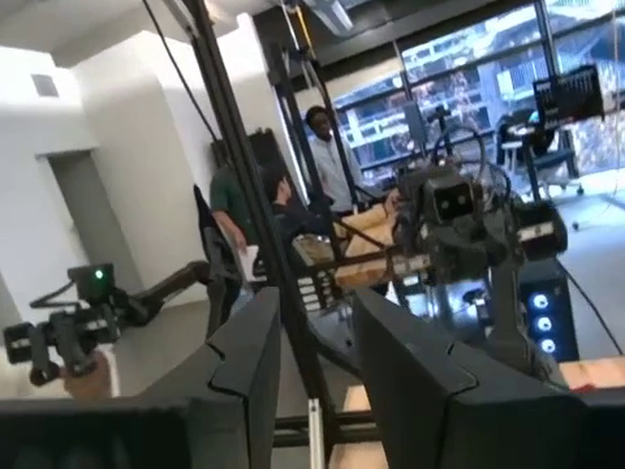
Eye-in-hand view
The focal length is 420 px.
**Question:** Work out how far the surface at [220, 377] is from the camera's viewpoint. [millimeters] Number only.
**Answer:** 61

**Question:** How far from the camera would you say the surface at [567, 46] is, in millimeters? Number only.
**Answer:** 4004

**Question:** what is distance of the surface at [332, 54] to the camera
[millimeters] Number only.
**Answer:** 4554

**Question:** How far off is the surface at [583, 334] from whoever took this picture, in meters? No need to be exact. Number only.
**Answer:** 2.50

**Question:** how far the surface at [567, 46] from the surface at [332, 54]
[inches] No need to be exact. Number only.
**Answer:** 87

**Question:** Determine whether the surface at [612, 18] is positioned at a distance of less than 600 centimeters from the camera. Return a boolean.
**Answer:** true

